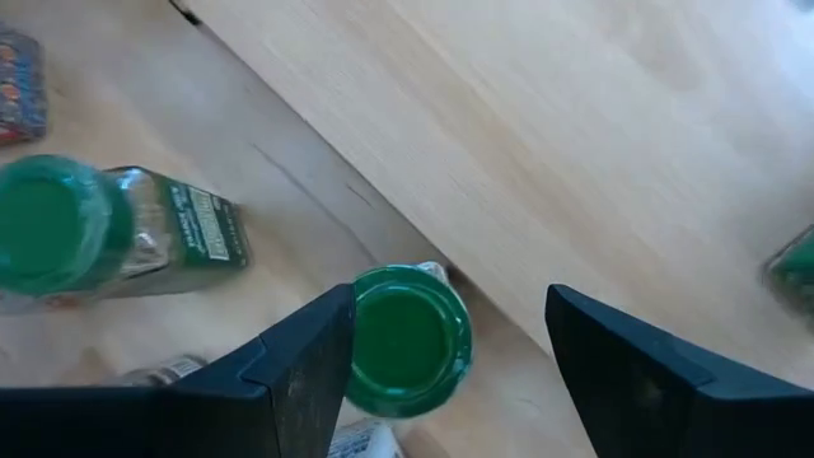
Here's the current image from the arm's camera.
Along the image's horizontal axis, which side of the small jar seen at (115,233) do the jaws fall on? right
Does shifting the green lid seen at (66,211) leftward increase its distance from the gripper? Yes
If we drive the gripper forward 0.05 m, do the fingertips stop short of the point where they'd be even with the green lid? No
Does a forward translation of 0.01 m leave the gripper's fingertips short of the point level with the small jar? Yes
